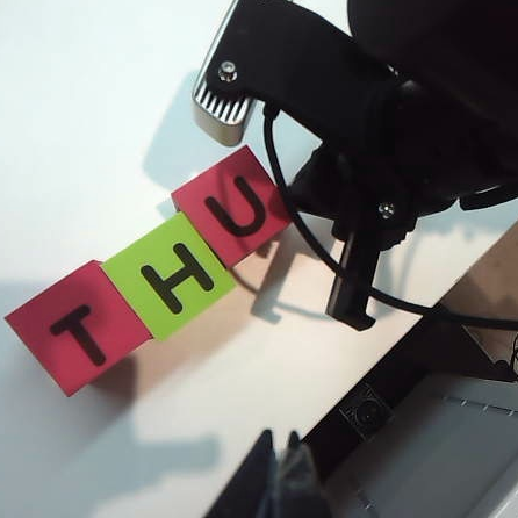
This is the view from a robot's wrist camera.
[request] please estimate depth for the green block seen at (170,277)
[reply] 28.5 centimeters
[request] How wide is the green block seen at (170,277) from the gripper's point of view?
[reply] 5.0 centimeters
